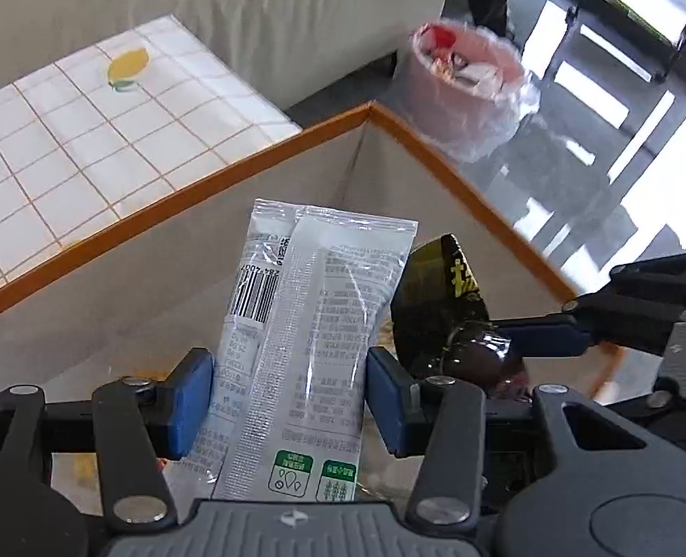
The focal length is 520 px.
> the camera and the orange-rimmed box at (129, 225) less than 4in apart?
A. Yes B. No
B
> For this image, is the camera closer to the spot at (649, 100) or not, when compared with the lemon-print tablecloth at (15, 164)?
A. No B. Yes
A
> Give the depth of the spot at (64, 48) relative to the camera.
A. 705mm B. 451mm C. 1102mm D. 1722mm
B
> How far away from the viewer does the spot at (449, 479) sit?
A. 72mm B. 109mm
A
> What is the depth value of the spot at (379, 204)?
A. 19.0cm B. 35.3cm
B
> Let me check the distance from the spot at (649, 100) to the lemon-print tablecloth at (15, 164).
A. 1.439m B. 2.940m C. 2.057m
C
